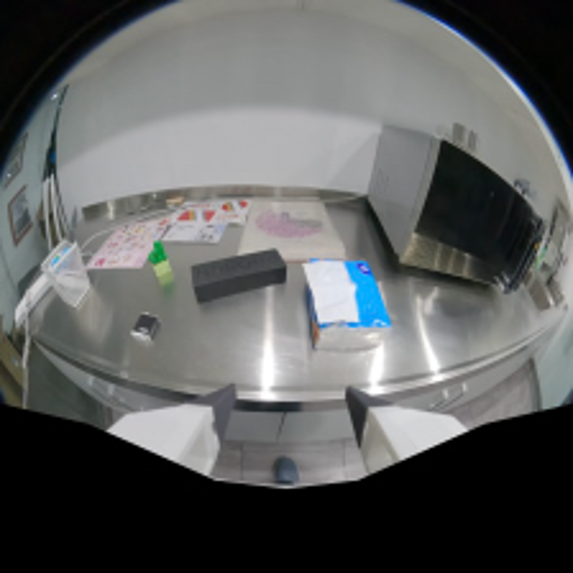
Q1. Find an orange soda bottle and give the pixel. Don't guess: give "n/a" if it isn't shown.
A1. n/a

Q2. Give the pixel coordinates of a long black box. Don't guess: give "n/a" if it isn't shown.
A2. (239, 274)

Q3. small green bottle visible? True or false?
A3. True

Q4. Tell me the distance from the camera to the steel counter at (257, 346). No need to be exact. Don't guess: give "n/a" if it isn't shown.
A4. Around 0.30 m

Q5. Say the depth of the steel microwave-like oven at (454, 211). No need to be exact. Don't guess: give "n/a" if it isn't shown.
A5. Around 0.41 m

